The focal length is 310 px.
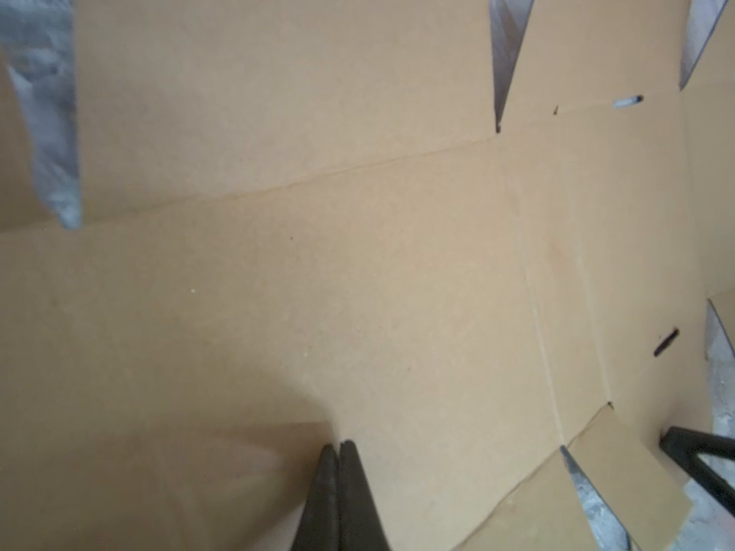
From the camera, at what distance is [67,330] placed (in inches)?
2.48

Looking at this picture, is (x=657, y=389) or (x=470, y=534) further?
(x=657, y=389)

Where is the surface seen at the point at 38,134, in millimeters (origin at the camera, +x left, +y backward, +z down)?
(71, -61, -29)

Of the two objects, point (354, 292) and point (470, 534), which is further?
point (470, 534)

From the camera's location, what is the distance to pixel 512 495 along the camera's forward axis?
0.452 ft

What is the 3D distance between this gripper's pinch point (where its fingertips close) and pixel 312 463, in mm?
9

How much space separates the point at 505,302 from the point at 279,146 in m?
0.106

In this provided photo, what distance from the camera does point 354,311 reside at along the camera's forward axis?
0.100 metres

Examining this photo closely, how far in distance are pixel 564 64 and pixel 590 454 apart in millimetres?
180

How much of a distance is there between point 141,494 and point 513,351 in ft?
0.449

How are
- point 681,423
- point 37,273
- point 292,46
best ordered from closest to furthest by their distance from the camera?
point 37,273 < point 292,46 < point 681,423

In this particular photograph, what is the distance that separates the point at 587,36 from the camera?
0.550 ft

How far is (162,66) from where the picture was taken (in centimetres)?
7.2

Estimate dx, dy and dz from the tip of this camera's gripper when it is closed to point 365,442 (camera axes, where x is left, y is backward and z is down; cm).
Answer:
(-0.8, -0.9, 0.0)

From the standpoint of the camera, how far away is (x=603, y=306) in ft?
0.583

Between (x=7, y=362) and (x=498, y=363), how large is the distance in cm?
15.0

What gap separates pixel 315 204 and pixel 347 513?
0.074 meters

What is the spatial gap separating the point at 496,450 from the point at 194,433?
0.118m

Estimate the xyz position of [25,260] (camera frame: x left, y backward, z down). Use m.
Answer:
(0.073, -0.060, -0.003)

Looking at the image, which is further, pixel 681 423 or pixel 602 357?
pixel 681 423

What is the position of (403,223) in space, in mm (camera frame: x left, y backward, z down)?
(-12, -108, -16)

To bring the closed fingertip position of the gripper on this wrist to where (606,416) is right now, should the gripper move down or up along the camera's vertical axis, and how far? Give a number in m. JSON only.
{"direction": "down", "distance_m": 0.019}

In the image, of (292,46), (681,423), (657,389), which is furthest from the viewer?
(681,423)

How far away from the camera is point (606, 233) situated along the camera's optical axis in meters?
0.179

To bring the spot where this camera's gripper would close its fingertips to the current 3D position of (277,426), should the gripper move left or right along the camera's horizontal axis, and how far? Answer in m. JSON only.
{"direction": "left", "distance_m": 0.018}

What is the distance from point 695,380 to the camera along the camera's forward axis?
248 mm

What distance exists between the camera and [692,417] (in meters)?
0.246
